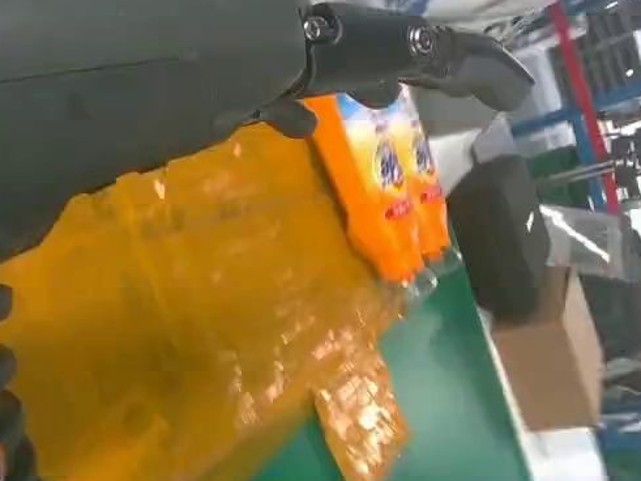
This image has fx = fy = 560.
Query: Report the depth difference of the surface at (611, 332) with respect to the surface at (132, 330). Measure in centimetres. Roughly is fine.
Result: 180
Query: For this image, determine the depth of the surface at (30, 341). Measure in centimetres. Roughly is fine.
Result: 30
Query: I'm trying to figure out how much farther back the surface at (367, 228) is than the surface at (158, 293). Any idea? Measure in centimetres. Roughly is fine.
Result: 18
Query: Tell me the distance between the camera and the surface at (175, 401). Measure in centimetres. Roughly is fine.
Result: 36
